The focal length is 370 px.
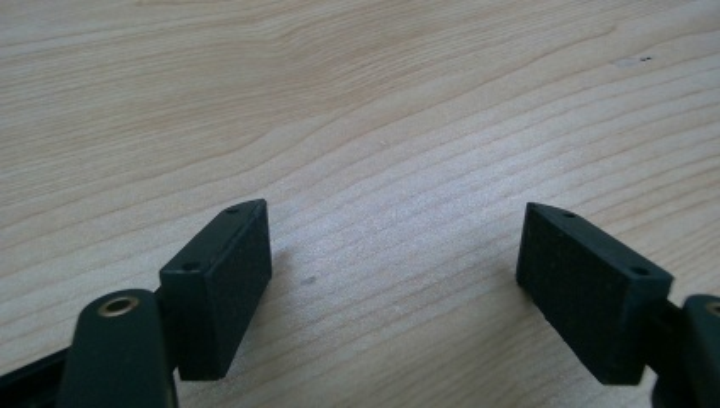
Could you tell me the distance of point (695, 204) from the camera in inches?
4.82

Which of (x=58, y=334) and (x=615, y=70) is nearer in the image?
(x=58, y=334)

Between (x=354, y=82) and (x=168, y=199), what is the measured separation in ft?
0.26

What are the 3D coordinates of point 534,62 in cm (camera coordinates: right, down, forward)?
(7.2, -5.9, 15.2)

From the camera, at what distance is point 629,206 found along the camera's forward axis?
12.2 cm

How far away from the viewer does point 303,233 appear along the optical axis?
0.12m

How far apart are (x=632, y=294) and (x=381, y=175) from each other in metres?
0.08

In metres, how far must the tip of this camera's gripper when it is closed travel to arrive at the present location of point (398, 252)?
0.008

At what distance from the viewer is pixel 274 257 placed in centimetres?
11.3

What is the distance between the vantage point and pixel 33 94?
140mm

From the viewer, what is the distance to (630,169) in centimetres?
12.9

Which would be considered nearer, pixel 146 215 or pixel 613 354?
pixel 613 354

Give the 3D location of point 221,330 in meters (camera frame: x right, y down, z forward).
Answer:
(-0.025, 0.023, 0.067)

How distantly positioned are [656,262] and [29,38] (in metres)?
0.25

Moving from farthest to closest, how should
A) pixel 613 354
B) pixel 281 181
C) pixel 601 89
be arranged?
pixel 601 89, pixel 281 181, pixel 613 354

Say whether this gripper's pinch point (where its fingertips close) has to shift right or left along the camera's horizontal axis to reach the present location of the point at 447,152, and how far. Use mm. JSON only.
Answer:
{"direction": "right", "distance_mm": 21}

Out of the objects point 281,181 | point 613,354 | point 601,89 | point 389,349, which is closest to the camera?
point 613,354

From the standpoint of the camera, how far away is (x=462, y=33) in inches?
6.28

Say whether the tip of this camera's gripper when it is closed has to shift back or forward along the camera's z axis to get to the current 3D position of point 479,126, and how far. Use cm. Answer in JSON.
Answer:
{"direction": "forward", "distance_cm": 2.3}

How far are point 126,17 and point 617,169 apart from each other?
0.21 meters

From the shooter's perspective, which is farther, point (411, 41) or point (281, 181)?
point (411, 41)

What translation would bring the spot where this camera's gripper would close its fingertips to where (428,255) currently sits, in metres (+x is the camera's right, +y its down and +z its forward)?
(0.012, 0.008, 0.001)

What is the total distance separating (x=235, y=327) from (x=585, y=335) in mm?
69

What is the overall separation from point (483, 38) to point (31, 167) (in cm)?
17.9

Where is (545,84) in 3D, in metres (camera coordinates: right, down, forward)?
(0.074, -0.048, 0.146)

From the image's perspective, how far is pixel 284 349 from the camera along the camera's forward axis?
10.1 centimetres

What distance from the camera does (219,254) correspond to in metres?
0.07
